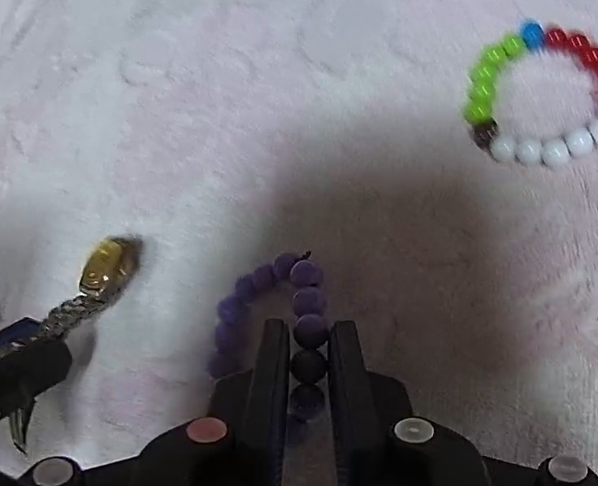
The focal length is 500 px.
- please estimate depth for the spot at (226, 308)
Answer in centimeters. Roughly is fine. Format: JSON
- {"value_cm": 17}
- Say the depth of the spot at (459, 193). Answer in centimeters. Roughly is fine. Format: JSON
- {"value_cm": 16}
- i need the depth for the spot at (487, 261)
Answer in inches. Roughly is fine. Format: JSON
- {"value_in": 6}
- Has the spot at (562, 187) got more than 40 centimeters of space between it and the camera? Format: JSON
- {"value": false}
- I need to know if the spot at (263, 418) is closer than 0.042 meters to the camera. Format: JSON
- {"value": false}
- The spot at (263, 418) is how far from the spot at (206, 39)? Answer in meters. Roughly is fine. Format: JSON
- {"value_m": 0.21}
